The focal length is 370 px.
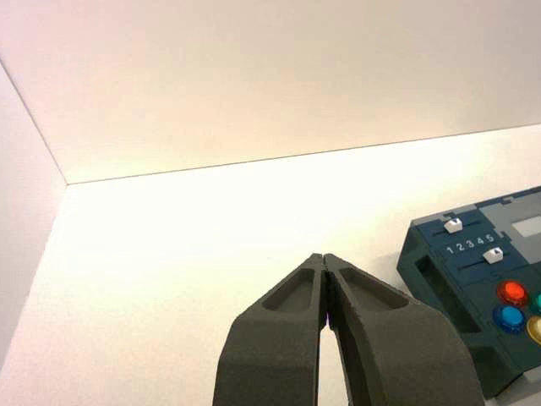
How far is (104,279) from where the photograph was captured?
0.55 metres

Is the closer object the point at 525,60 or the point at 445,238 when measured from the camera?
the point at 445,238

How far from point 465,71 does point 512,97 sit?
0.474ft

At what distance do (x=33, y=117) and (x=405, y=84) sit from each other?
62.7 cm

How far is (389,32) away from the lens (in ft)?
1.91

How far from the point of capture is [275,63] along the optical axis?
0.59 meters

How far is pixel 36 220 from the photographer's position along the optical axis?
1.905ft

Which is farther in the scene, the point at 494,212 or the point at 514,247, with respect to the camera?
the point at 494,212

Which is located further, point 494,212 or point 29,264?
point 29,264

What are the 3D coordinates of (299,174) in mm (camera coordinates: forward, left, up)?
(686, -56, 53)

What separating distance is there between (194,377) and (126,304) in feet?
0.49

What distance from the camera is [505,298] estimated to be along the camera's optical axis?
0.38 m

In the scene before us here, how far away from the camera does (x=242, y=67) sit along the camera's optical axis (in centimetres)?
59.0

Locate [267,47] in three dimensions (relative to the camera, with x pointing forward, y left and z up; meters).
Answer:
(0.575, 0.004, 0.244)

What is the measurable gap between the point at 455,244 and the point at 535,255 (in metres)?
0.10

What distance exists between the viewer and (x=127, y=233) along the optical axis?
60.8 centimetres

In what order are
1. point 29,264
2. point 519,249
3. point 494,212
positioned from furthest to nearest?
point 29,264 > point 494,212 > point 519,249

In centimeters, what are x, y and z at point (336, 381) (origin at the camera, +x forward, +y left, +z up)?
(42.3, -7.8, -21.0)

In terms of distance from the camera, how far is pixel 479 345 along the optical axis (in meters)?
0.35

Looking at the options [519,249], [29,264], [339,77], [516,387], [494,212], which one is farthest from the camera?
[339,77]

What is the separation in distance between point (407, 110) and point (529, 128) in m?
0.31

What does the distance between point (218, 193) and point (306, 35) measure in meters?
0.30

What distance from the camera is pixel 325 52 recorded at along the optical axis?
59.2 centimetres
